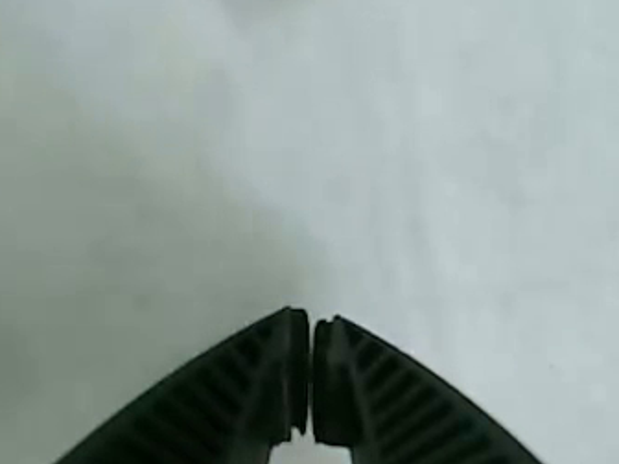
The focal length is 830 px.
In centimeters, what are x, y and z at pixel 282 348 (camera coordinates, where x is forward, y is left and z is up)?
(11.8, 0.4, -1.7)

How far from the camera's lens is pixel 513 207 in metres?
0.130

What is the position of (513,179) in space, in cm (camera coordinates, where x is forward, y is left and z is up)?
(12.9, -3.2, 0.8)

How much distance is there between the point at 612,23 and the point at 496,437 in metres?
0.064

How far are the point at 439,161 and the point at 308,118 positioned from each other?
0.021m

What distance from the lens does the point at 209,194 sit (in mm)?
130

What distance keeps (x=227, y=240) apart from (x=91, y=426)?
0.132 ft

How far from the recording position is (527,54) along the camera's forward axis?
4.86 inches

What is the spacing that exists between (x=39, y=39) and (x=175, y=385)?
5.5 cm

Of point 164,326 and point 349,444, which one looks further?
point 164,326

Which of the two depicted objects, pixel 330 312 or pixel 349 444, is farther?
pixel 330 312

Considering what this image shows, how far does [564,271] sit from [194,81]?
0.066 metres

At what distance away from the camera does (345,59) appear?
0.407 feet

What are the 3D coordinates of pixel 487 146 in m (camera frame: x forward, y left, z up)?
(0.127, -0.028, 0.013)

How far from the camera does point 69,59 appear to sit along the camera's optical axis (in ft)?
0.410

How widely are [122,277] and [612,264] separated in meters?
0.079

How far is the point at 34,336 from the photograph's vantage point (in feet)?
0.451

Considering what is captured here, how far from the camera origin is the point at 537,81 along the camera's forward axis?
12.4 cm

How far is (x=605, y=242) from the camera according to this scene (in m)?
0.131

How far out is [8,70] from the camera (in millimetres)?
126
